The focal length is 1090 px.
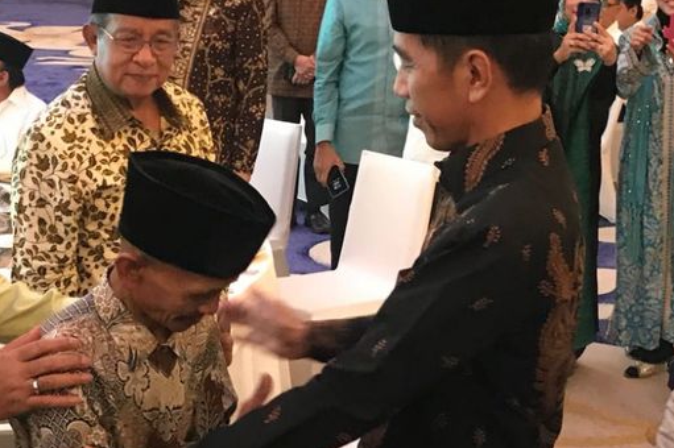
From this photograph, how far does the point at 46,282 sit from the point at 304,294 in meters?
1.59

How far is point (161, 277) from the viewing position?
1.38 meters

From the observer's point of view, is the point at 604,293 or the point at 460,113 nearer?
the point at 460,113

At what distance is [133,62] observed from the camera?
2265 mm

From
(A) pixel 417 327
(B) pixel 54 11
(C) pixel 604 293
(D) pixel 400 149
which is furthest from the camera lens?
(B) pixel 54 11

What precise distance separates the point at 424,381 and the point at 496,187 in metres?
0.26

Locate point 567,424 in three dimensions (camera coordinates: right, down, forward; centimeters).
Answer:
(81, 71, 385)

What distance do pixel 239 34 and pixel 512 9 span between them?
2.13 meters

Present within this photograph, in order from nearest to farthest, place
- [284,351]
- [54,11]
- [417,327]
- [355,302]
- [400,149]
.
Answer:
1. [417,327]
2. [284,351]
3. [355,302]
4. [400,149]
5. [54,11]

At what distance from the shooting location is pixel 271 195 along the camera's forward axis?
4.07 meters

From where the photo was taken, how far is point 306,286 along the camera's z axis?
147 inches

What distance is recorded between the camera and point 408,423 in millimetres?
1436

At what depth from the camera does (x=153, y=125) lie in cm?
235

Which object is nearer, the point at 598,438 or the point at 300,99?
the point at 598,438

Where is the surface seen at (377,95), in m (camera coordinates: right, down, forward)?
(0.16, -0.50, 4.21)

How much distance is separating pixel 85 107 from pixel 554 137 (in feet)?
3.88

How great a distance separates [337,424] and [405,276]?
20 cm

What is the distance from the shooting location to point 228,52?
3.36 meters

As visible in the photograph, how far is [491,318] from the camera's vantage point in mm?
1299

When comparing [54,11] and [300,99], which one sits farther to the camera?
[54,11]

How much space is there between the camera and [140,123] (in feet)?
7.61

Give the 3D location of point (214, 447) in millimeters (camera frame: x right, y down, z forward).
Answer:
(-155, 283, 1370)

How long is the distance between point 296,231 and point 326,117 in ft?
5.65
